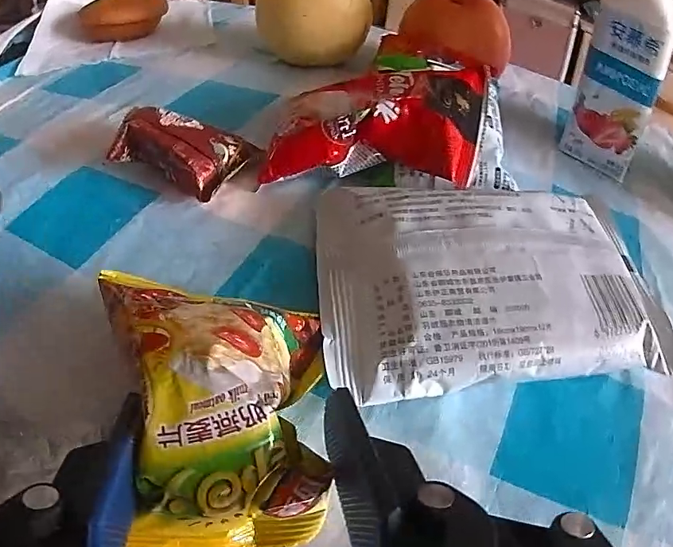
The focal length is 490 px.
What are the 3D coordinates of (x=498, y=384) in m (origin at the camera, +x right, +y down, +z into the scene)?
(0.056, 0.037, 0.157)

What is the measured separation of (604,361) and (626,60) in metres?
0.171

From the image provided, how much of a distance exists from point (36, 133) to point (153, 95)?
3.04 inches

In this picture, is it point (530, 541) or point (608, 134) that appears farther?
point (608, 134)

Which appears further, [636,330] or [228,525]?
[636,330]

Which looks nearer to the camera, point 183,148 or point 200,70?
point 183,148

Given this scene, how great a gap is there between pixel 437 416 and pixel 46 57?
0.388 m

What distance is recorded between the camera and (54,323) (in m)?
0.154

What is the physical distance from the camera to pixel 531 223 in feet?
0.588

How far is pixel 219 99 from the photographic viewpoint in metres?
0.275

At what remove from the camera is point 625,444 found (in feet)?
0.472

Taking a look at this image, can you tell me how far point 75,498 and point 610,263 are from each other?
0.189m

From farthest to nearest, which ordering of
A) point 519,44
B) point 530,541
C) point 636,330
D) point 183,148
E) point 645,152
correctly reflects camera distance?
point 519,44, point 645,152, point 183,148, point 636,330, point 530,541

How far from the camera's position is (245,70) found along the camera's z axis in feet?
1.004

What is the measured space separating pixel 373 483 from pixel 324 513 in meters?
0.034

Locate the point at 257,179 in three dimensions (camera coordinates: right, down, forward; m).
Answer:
(-0.036, -0.043, 0.218)

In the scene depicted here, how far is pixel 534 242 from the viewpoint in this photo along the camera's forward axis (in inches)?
6.76

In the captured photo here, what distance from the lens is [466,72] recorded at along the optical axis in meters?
0.225

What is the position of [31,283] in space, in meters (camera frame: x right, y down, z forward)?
(-0.119, 0.004, 0.165)

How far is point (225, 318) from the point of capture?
11.3 cm

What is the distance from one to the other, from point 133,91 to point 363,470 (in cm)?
28.1

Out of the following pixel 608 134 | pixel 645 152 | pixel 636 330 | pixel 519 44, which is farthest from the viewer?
pixel 519 44

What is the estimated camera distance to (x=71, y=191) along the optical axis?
0.673ft
